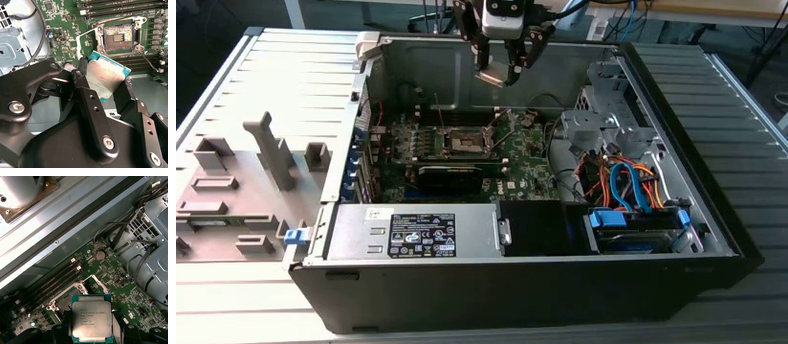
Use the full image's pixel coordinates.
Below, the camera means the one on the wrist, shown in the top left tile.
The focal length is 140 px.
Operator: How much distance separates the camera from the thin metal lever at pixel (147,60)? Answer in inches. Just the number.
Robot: 11.4
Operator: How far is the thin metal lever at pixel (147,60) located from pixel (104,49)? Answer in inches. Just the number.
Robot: 3.8
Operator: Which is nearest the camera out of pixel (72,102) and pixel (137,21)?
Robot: pixel (72,102)
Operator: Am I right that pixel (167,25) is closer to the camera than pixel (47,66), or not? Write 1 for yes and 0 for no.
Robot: 0
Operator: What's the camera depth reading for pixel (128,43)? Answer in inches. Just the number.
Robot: 10.7
